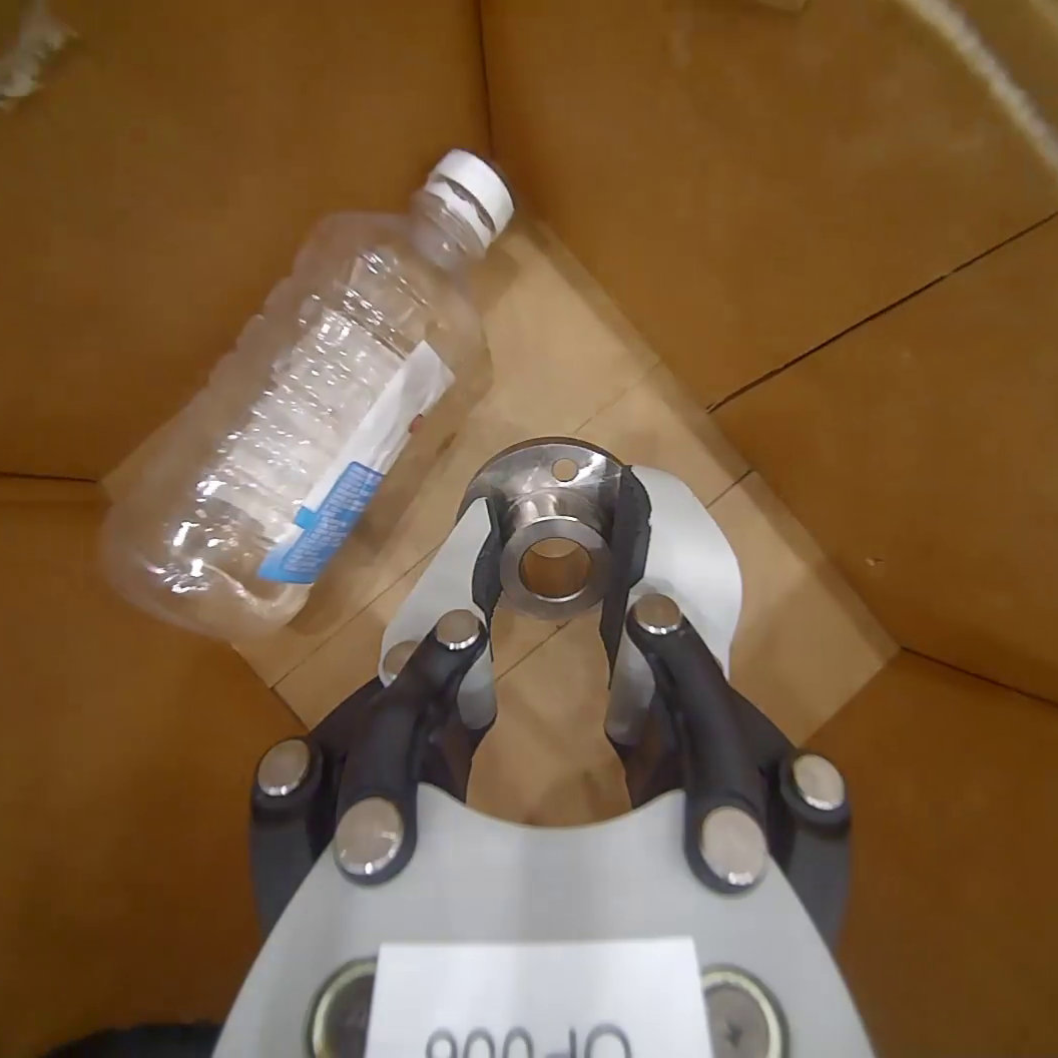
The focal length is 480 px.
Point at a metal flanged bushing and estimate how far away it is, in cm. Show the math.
Pixel: (551, 490)
Edge pixels: (527, 614), (547, 437)
Apparent size = sqrt((547 - 527)^2 + (614 - 437)^2) = 178 px
True size ≈ 5.0 cm
Depth = focal length * true size / apparent size = 480 * 5.0 / 178 = 13.5 cm
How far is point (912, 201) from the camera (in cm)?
7.8
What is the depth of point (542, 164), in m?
0.168
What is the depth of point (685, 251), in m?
0.140
